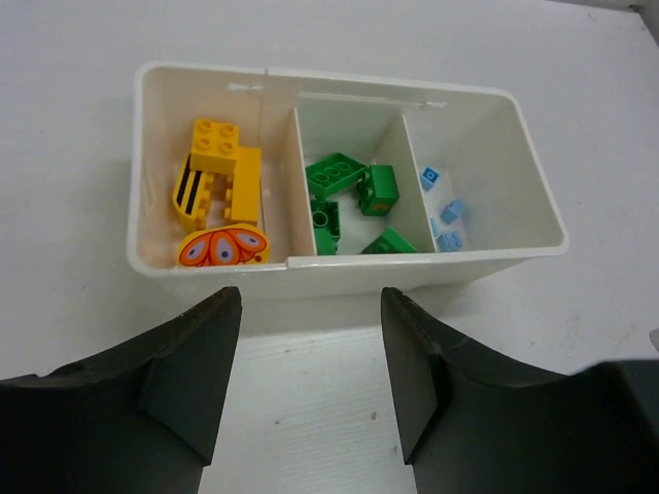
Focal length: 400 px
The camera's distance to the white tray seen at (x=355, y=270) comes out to 24.0 centimetres.
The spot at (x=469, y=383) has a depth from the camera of 6.1 centimetres.
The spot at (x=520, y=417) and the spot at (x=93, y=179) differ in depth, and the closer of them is the spot at (x=520, y=417).
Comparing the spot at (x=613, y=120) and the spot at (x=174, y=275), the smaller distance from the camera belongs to the spot at (x=174, y=275).
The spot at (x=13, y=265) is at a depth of 26.8 centimetres.
